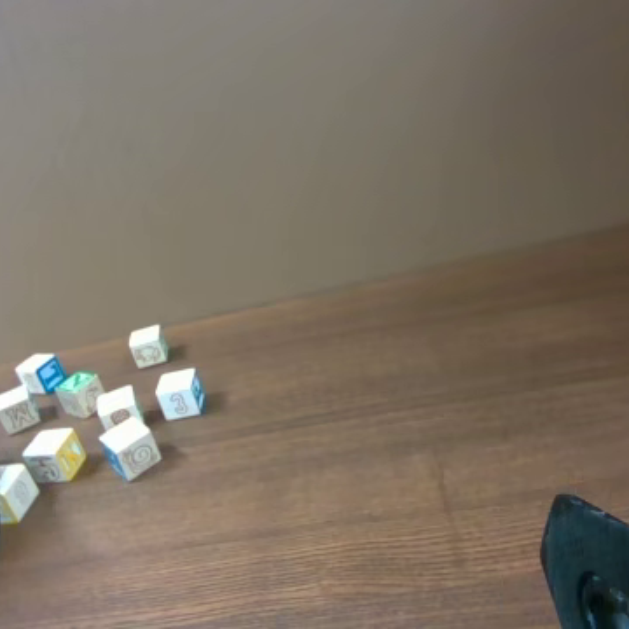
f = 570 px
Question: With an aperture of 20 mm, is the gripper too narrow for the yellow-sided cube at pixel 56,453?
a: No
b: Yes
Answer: b

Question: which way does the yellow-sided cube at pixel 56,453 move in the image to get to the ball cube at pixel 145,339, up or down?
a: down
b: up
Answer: b

